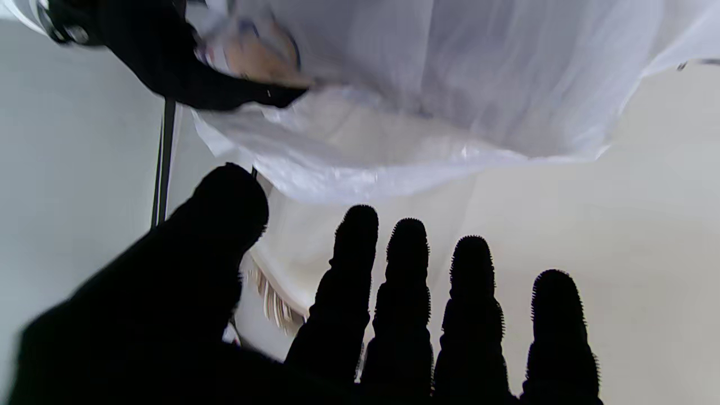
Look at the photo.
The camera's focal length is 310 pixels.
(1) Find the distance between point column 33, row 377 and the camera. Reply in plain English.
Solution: It's about 1.7 in away.
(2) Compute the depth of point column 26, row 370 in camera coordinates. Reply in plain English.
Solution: About 1.7 in.
